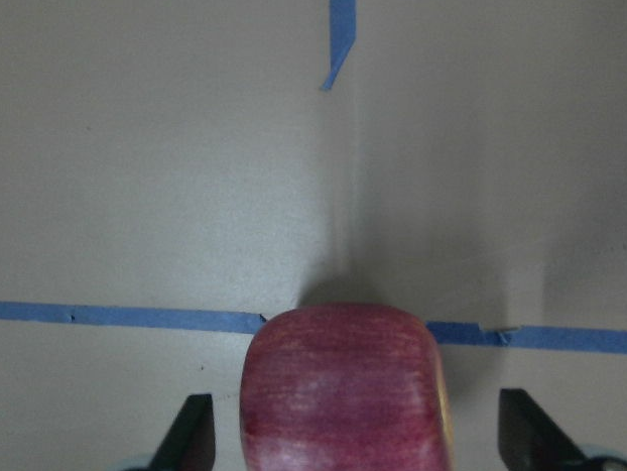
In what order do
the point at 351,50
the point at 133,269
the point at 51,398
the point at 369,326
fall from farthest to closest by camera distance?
1. the point at 51,398
2. the point at 133,269
3. the point at 351,50
4. the point at 369,326

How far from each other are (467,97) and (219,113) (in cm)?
9.8

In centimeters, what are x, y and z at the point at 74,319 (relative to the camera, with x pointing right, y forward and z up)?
(-11.9, 23.4, -4.2)

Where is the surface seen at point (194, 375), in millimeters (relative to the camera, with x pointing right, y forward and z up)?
(-57, 226, -67)

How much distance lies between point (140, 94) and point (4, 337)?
151mm

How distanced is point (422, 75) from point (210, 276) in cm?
12.3

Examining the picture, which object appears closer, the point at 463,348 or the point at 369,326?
the point at 369,326

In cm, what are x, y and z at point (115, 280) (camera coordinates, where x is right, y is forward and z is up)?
(-9.4, 22.3, -2.1)

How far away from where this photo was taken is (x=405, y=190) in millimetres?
184

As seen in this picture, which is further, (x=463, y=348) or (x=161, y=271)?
(x=161, y=271)

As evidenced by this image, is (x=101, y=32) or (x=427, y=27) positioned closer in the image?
(x=427, y=27)

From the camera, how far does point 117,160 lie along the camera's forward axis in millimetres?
209

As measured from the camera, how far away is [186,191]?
0.20 m

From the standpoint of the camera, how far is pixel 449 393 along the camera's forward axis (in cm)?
19.9

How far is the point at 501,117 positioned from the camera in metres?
0.17

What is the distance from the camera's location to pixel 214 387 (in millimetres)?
225

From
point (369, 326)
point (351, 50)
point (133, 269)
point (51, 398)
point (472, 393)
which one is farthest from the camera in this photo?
point (51, 398)

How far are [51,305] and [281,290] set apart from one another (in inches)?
4.74

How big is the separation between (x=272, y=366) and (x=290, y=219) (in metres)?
0.07

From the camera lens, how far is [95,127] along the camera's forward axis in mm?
208

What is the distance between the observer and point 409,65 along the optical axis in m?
0.17

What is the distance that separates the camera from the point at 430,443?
0.441ft

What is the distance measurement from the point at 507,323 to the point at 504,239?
1.36 inches
